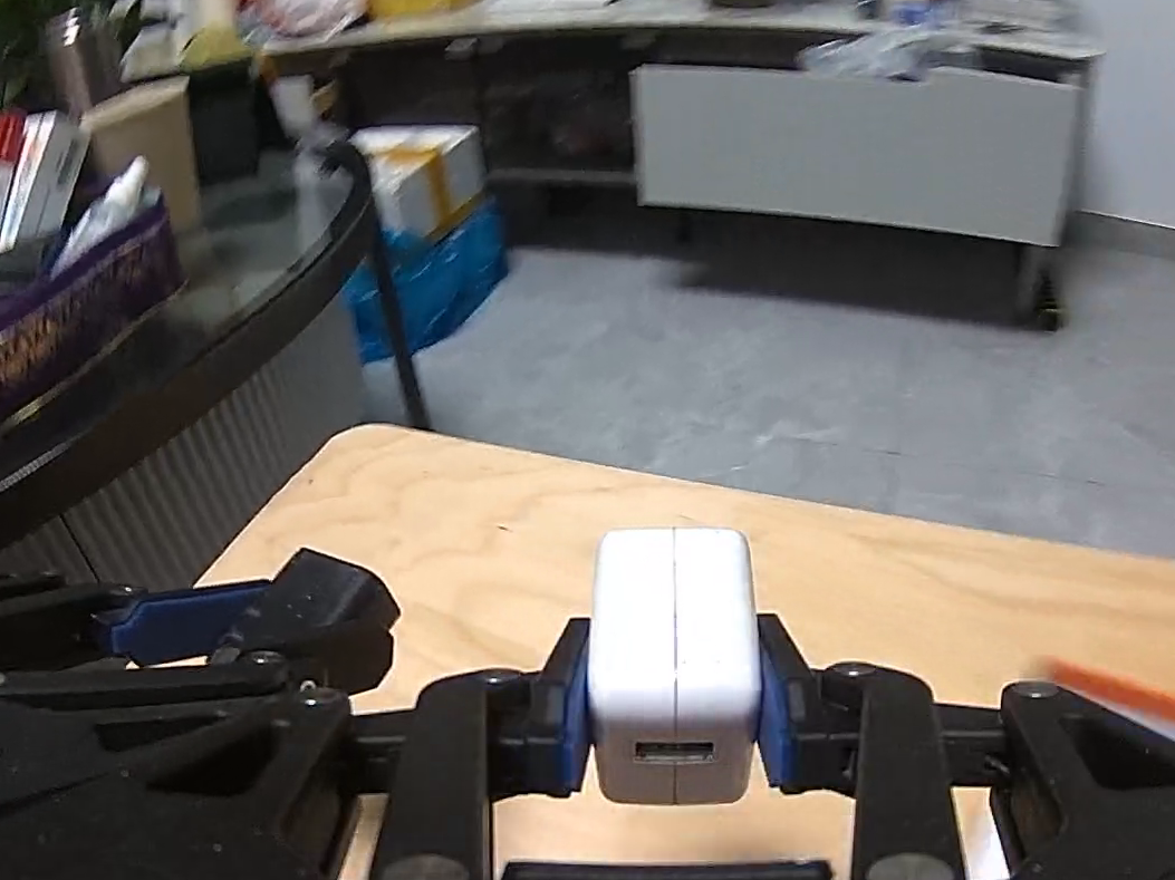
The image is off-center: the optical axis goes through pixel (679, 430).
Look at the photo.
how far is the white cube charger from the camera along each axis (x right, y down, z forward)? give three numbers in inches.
(0.0, 1.1, 4.6)
